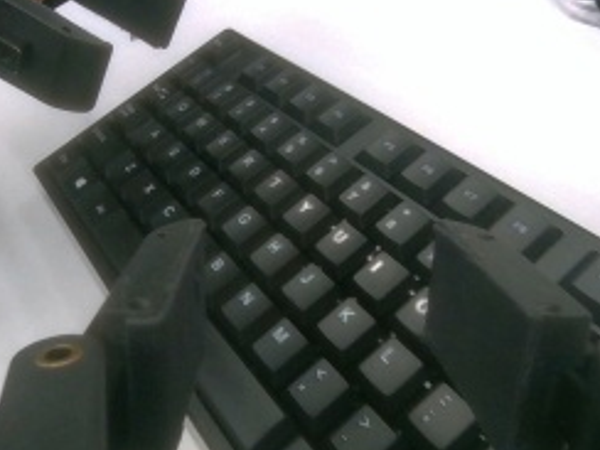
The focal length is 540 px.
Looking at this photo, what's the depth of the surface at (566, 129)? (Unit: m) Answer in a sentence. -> Measured from the camera, the surface at (566, 129) is 0.219 m away.
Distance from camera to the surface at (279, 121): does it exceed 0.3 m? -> No
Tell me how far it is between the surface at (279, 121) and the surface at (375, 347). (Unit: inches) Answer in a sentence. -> Measured point to point, the surface at (279, 121) and the surface at (375, 347) are 4.3 in apart.
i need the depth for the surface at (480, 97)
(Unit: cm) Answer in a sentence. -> The distance from the camera to the surface at (480, 97) is 24.0 cm.
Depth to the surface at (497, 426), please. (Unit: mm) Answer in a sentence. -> From the viewpoint of this photo, the surface at (497, 426) is 77 mm away.
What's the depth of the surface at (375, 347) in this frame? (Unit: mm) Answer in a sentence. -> The surface at (375, 347) appears at a camera distance of 160 mm.
